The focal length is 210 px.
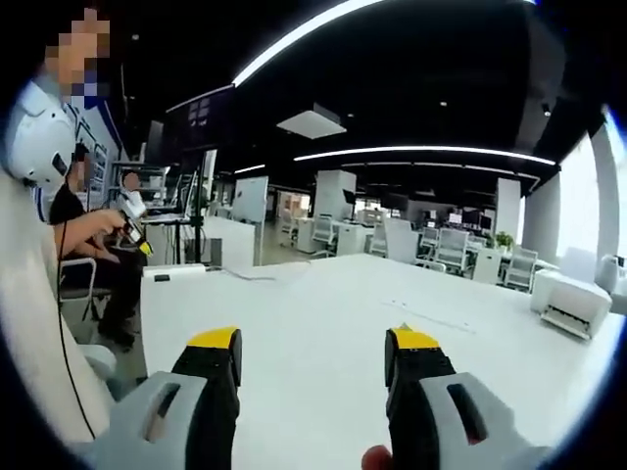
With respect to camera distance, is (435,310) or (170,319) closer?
(170,319)

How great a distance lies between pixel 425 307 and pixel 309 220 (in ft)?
13.261

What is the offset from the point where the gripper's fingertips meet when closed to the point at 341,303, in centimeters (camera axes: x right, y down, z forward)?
(6.5, 11.9, 40.7)

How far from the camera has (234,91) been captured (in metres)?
0.795

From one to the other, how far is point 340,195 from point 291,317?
4.638 m

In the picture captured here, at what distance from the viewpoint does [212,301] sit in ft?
1.463

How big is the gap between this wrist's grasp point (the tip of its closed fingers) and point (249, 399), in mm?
187

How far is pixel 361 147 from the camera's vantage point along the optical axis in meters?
4.195

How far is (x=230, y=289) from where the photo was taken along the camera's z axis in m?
0.533

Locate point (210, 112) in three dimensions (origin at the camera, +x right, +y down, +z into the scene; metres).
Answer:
(-0.540, -0.665, 0.837)

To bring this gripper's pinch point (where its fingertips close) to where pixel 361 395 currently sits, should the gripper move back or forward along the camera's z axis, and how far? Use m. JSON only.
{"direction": "forward", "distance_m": 0.092}

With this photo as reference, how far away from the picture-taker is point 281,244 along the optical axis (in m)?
5.140

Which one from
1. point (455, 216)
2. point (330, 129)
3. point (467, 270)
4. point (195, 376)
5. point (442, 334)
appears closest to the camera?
point (195, 376)

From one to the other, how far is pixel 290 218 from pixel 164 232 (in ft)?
11.805

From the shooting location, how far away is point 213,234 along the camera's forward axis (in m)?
1.938

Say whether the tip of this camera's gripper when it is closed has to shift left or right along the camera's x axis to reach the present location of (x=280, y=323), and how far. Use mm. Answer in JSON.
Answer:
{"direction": "left", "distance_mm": 79}

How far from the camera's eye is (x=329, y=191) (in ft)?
16.213

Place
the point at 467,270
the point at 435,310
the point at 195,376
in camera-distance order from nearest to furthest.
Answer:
the point at 195,376 < the point at 435,310 < the point at 467,270

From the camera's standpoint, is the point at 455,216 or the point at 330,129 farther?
the point at 455,216

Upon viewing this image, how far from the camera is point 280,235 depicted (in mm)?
5251

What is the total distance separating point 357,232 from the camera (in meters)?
3.736

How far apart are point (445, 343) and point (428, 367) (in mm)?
404

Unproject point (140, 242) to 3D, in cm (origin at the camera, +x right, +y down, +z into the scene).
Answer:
(-52.2, 1.2, 46.4)

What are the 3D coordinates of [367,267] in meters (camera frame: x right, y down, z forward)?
(0.255, 0.136, 0.929)

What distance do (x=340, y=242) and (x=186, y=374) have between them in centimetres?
392.3

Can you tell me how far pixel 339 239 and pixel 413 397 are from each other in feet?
12.904

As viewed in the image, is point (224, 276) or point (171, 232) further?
point (171, 232)
